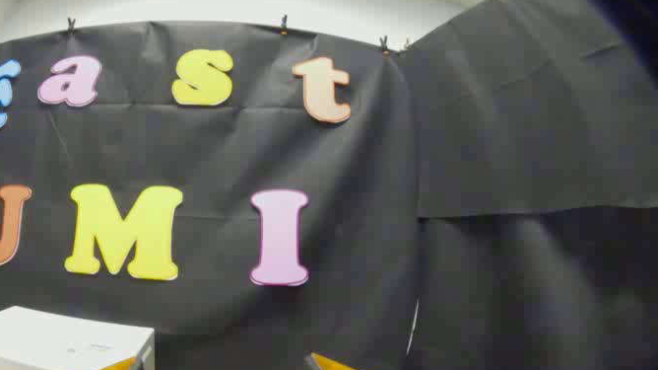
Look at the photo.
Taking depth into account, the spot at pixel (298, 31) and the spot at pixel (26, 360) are 139.7 cm apart.
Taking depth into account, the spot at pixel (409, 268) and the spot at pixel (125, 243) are 86.8 cm apart.
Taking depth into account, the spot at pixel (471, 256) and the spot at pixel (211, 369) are 82.4 cm apart.
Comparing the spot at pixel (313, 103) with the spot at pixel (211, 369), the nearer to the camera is the spot at pixel (211, 369).
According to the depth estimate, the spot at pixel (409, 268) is 96.3 cm from the camera.
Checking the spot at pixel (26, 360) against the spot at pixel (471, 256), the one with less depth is the spot at pixel (26, 360).
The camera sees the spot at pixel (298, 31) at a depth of 111.9 cm.
